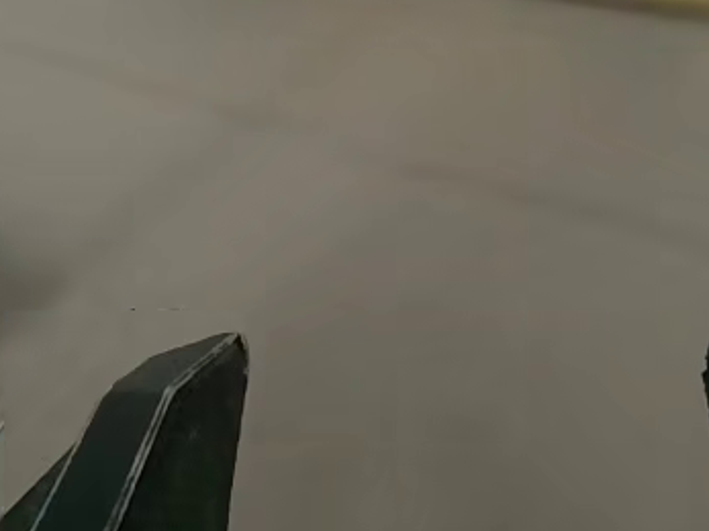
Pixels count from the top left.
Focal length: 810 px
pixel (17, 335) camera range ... 25.6 cm
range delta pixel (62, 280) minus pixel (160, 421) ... 20.0 cm
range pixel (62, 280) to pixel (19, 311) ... 1.7 cm
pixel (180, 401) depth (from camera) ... 7.8 cm
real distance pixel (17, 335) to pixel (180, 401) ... 20.0 cm
